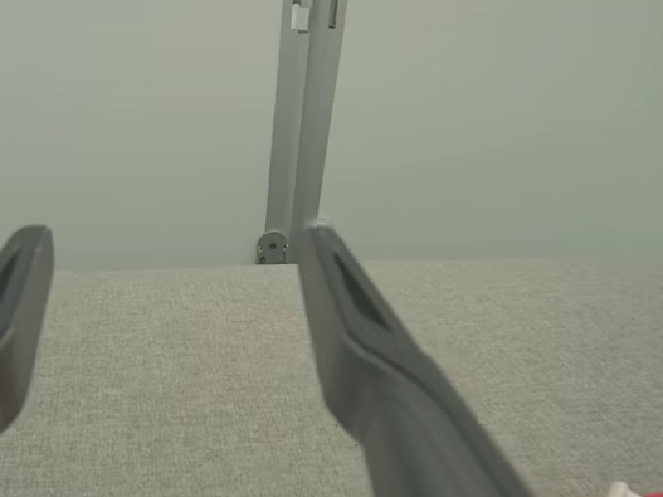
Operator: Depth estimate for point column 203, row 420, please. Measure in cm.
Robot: I'd say 26.7 centimeters.
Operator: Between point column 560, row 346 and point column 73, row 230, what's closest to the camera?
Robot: It's point column 560, row 346.
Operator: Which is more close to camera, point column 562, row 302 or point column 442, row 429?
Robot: That's point column 442, row 429.
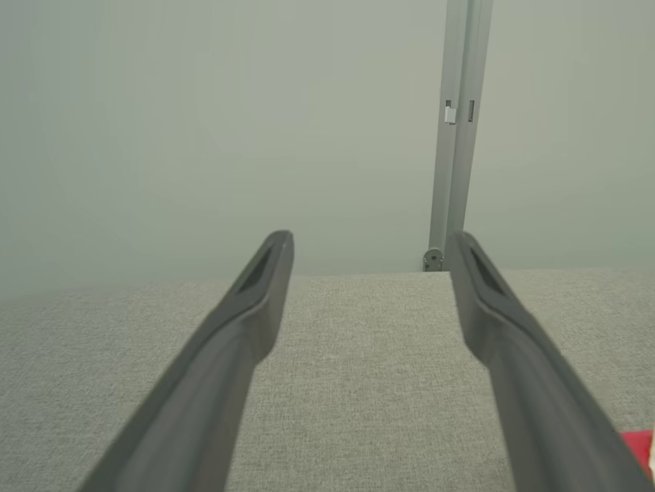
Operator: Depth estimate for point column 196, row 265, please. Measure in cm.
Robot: I'd say 72.1 centimeters.
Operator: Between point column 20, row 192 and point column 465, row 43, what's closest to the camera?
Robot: It's point column 465, row 43.
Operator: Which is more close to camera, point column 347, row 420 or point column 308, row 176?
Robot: That's point column 347, row 420.
